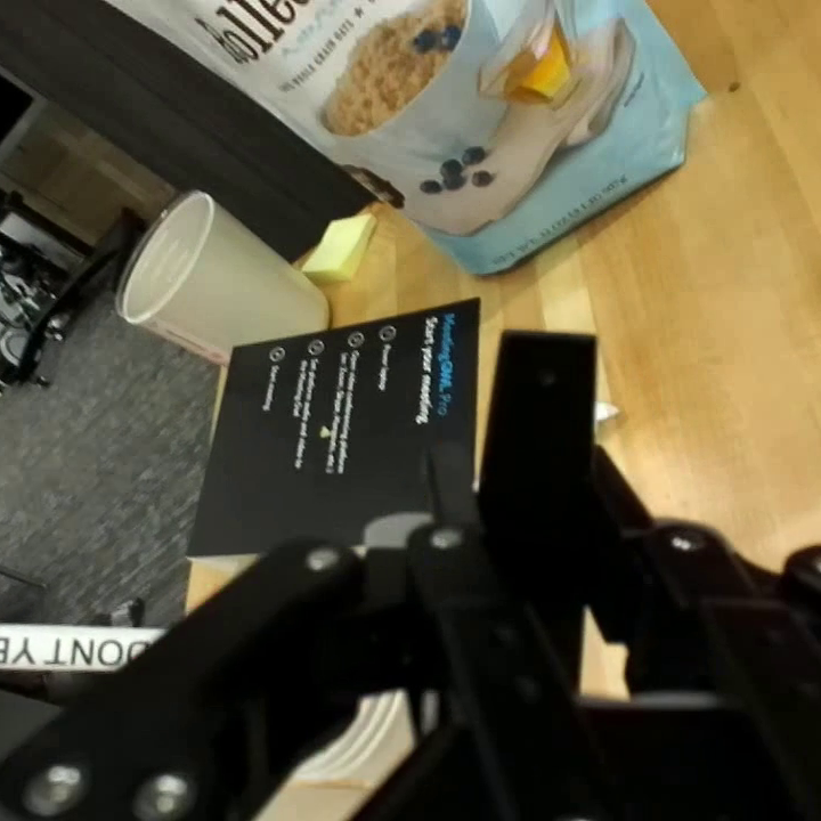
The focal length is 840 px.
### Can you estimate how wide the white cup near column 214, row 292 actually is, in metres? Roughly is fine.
About 0.09 metres.

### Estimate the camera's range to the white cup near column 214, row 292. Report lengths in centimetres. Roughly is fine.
54 centimetres from the camera.

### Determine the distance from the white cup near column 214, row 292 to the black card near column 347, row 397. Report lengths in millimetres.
Around 117 millimetres, point to point.

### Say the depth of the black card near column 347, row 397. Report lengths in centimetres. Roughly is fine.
It's 50 centimetres away.

